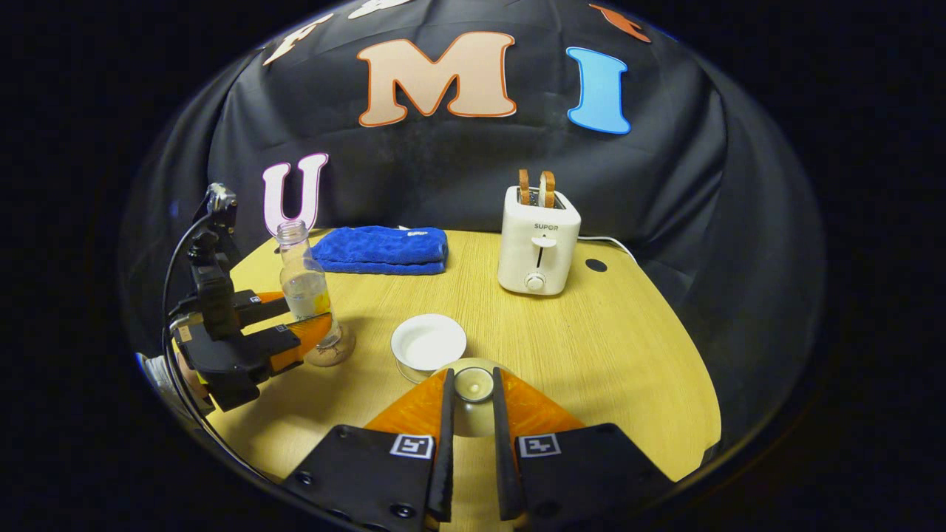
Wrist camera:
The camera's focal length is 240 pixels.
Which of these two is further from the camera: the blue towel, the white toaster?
the blue towel
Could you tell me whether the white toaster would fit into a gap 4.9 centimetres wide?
no
